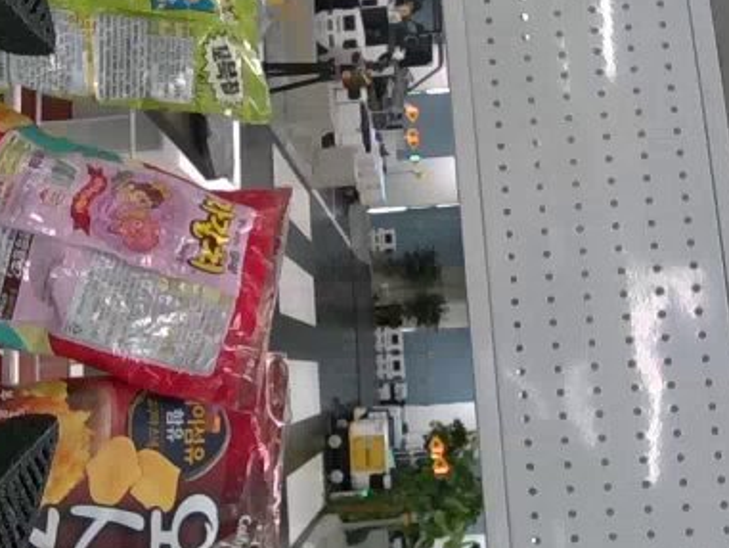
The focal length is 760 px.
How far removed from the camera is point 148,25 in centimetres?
51.9

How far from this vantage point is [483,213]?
1.746 ft

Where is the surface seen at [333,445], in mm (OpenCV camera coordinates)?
(-316, 1747, 7815)

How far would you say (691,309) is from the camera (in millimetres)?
510

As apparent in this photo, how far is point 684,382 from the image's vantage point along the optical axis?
0.506m

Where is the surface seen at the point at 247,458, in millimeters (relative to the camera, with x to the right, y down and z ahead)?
(-81, 128, 528)

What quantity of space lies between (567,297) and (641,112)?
14.1 centimetres

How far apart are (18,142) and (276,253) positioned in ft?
0.619

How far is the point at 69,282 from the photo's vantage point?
47.1 cm

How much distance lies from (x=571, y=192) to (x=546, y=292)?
72mm

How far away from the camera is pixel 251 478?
53.0 centimetres

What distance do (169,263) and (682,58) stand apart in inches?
15.01

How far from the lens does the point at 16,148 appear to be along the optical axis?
48.3cm

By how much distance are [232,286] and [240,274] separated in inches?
0.42

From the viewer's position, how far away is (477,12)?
0.546m

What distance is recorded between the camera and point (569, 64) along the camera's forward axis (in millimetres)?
534

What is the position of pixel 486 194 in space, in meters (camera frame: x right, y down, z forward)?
(0.086, -0.057, 0.533)

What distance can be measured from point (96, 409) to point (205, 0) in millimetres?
297
